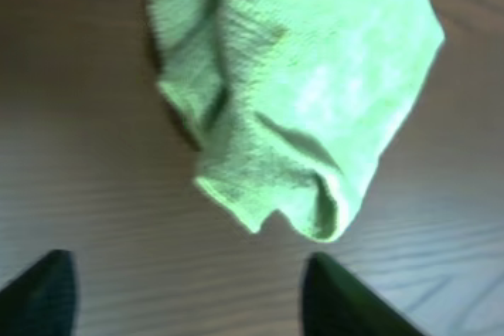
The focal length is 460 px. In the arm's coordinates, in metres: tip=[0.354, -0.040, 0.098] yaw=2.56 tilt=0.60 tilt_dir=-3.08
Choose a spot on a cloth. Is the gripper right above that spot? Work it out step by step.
Cloth: pixel (299, 31)
Going straight down, the gripper lands at: (55, 168)
Error right in the picture ≈ 0.091 m
Error up in the picture ≈ 0.057 m
Picture right, in the arm's axes = (cos(yaw), sin(yaw)) = (cos(2.56), sin(2.56)) = (-0.836, 0.549)
Picture up, in the arm's axes = (-sin(yaw), cos(yaw)) = (-0.549, -0.836)
Move = error right × picture right + error up × picture up = 0.091 × (-0.836, 0.549) + 0.057 × (-0.549, -0.836) = (-0.107, 0.002) m
New position = tip + move = (0.354, -0.040) + (-0.107, 0.002) = (0.247, -0.038) m
Distance to move = √((-0.107)² + 0.002²) = 0.107 m
Lined up (within 0.02 m)? 0.107 ≥ 0.02, so no
